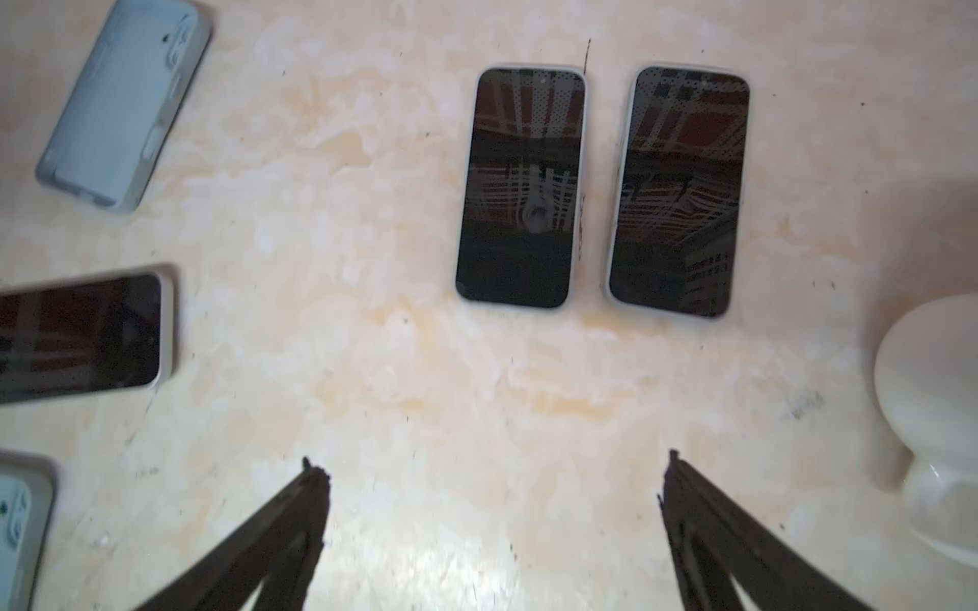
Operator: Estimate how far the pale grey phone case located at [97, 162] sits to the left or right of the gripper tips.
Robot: left 28.2 centimeters
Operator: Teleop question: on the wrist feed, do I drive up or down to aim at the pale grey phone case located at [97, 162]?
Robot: up
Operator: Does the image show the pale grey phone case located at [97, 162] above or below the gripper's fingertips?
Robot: above
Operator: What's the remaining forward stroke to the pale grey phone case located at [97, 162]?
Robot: about 20.0 centimeters
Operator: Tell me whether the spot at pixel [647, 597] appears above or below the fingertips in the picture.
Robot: below
